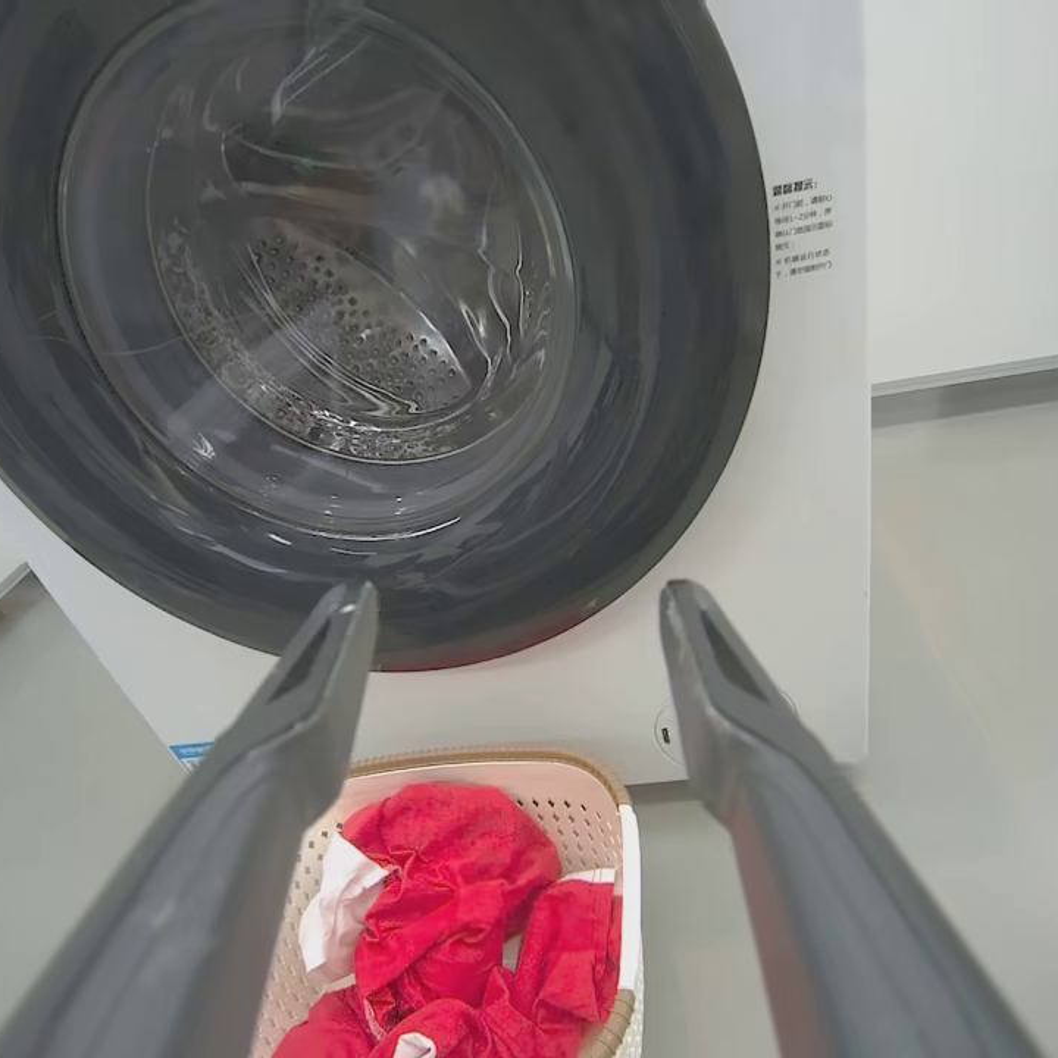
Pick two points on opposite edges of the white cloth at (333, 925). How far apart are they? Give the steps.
True span ≈ 9.1 cm
Edges: (314, 981), (360, 852)
Apparent span = √((360 - 314)² + (981 - 852)²) = 137 px
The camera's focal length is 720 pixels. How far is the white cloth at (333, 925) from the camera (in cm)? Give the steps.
Distance = focal length · true span / apparent span = 720 · 9.1 / 137 = 47.8 cm
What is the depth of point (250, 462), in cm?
50.3
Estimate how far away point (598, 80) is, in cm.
33.3
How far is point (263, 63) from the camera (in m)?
0.36
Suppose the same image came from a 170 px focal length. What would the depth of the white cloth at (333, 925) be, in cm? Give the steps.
Distance = focal length · true span / apparent span = 170 · 9.1 / 137 = 11.3 cm
